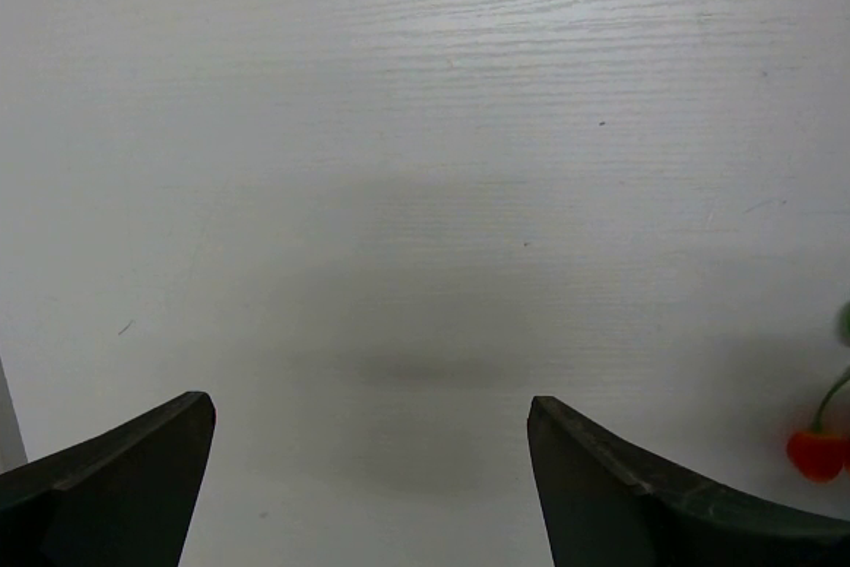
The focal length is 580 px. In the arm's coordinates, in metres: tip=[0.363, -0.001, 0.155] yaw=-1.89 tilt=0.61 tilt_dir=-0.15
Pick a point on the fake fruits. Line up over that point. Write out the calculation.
Fake fruits: pixel (825, 444)
Going straight down, the gripper lands at: (414, 294)
Error right in the image ≈ 0.194 m
Error up in the image ≈ -0.063 m
Image right, in the arm's axes = (cos(yaw), sin(yaw)) = (cos(-1.89), sin(-1.89)) = (-0.314, -0.949)
Image up, in the arm's axes = (-sin(yaw), cos(yaw)) = (0.949, -0.314)
Move = error right · image right + error up · image up = 0.194 · (-0.314, -0.949) + (-0.063) · (0.949, -0.314) = (-0.121, -0.164) m
Target = tip + move = (0.363, -0.001) + (-0.121, -0.164) = (0.242, -0.165) m
Distance to move = √((-0.121)² + (-0.164)²) = 0.204 m
Already lined up (within 0.02 m)? 0.204 ≥ 0.02, so no
